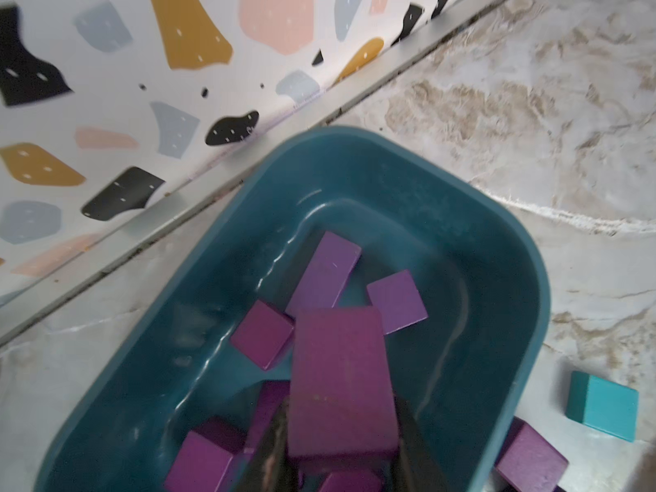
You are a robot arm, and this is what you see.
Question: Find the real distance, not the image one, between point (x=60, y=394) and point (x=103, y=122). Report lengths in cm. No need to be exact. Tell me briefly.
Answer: approx 17 cm

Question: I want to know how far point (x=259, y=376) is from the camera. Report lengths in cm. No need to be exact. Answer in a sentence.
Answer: I'd estimate 18 cm.

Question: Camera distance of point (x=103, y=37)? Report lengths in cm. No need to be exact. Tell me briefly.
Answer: About 15 cm from the camera.

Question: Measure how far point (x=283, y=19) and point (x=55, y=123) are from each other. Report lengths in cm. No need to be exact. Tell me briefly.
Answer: About 15 cm.

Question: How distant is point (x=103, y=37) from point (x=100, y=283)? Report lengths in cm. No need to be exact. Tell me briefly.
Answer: approx 15 cm

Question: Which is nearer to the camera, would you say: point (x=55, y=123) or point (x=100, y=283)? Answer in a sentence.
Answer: Point (x=55, y=123) is nearer the lens.

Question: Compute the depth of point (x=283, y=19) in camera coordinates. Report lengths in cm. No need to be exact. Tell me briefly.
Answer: Roughly 20 cm from the viewpoint.

